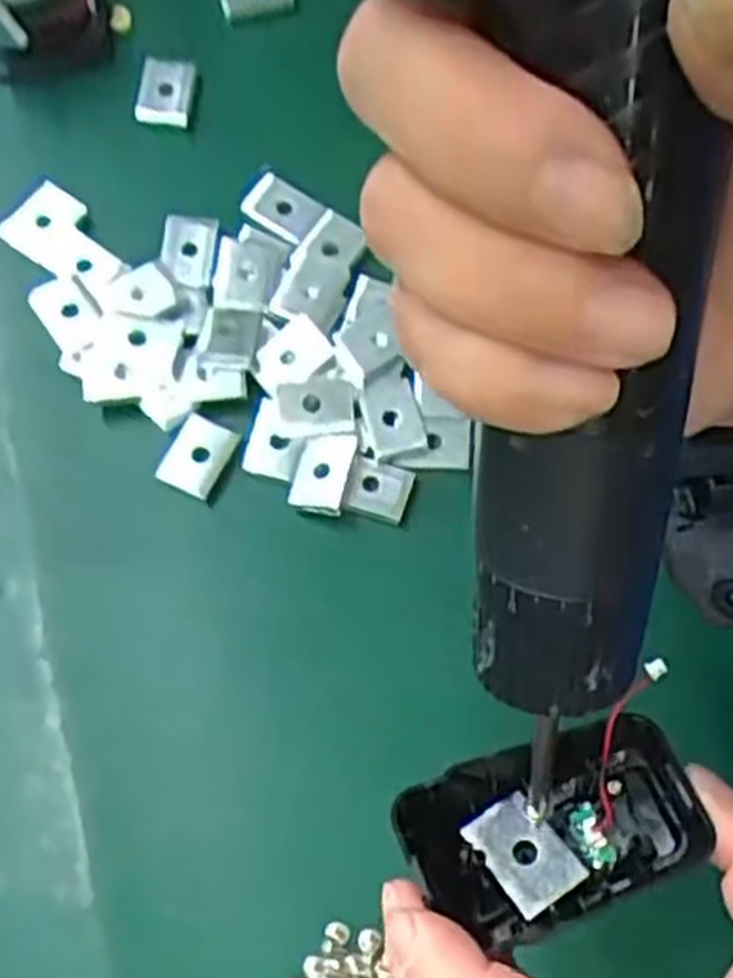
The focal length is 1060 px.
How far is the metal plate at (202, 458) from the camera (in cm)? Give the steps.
Edges: (217, 423), (179, 493)
Real size ≈ 2.8 cm
Size in pixels = √((217 − 179)² + (493 − 423)²) = 80 px
Distance from the camera = focal length × real size / size in pixels = 1060 × 2.8 / 80 = 37.1 cm
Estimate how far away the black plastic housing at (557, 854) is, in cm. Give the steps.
Edges: (422, 896), (682, 765)
Real size ≈ 7.0 cm
Size in pixels = √((682 − 422)² + (896 − 765)²) = 291 px
Distance from the camera = focal length × real size / size in pixels = 1060 × 7.0 / 291 = 25.5 cm
